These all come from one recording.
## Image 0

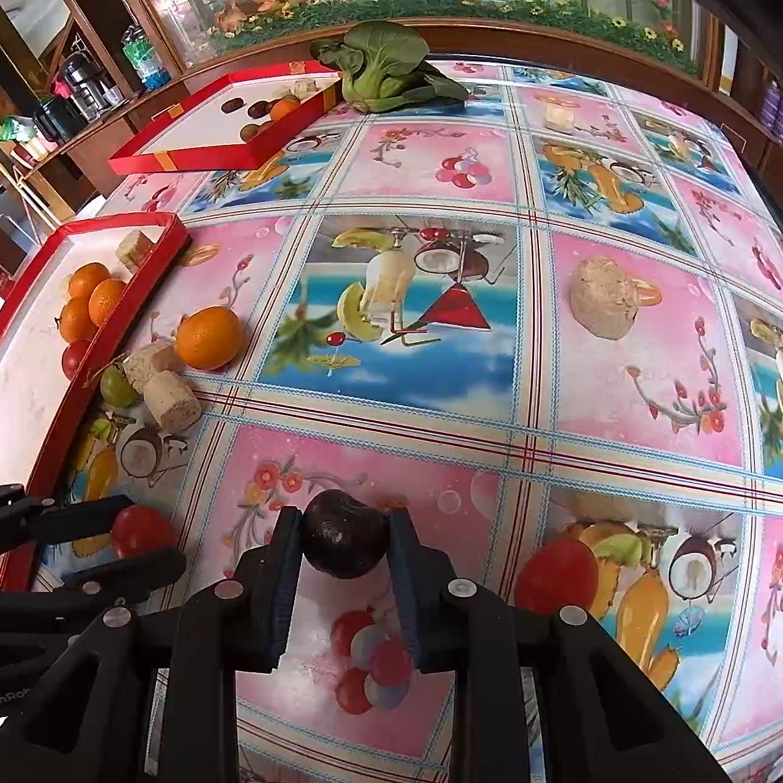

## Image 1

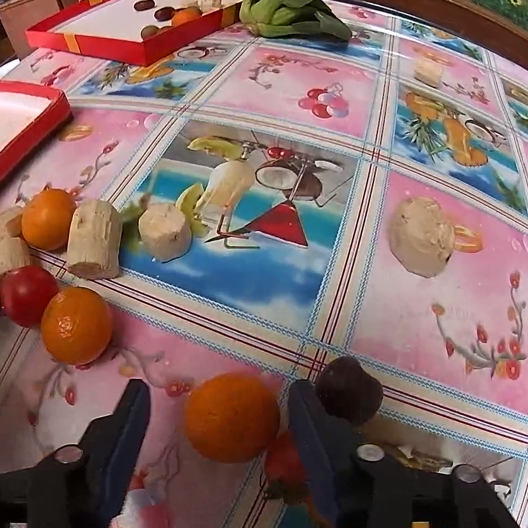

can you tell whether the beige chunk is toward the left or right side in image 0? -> Left.
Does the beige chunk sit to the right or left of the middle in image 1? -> Left.
